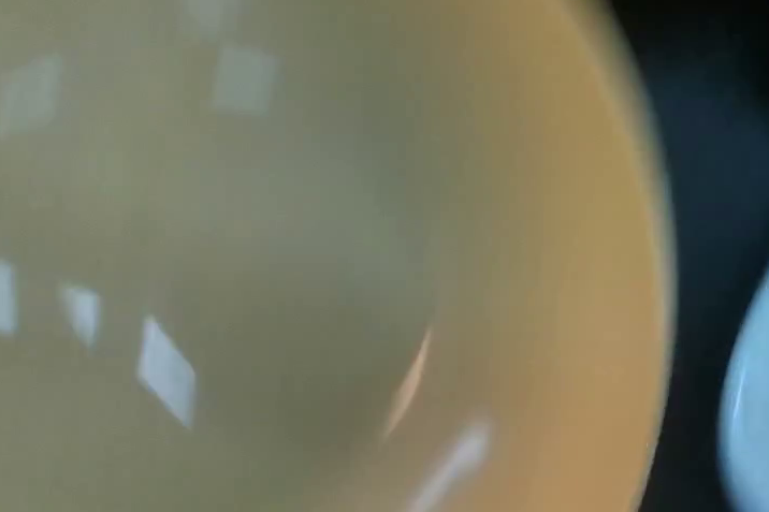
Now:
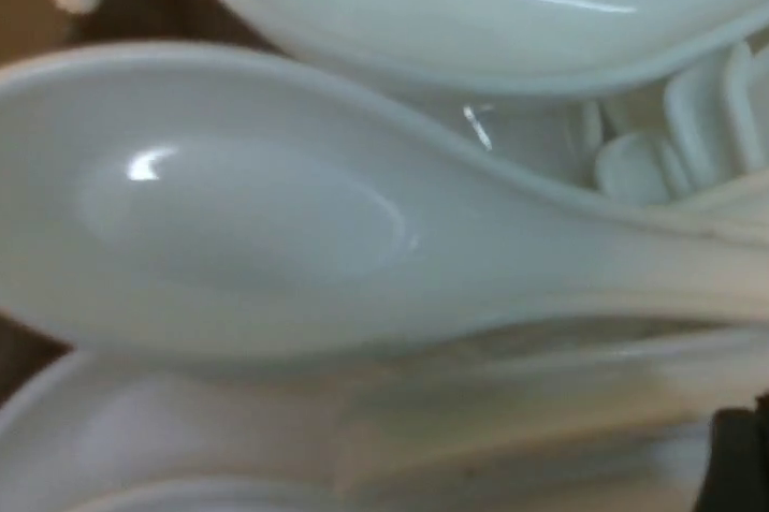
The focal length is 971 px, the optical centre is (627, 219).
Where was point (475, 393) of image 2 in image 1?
out of view
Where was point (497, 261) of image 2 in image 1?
out of view
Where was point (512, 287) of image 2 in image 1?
out of view
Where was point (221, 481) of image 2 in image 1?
out of view
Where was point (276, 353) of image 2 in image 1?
out of view
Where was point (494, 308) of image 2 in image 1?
out of view
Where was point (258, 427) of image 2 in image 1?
out of view
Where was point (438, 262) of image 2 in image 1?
out of view
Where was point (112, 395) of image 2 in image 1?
out of view
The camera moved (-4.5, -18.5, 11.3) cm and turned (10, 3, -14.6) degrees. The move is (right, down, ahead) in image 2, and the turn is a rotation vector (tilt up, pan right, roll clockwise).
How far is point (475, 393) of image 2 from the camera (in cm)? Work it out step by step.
In image 1: out of view, so can't triangulate
Estimated depth ~ 16.0 cm
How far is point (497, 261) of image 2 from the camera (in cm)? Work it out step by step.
In image 1: out of view, so can't triangulate
Estimated depth ~ 15.7 cm
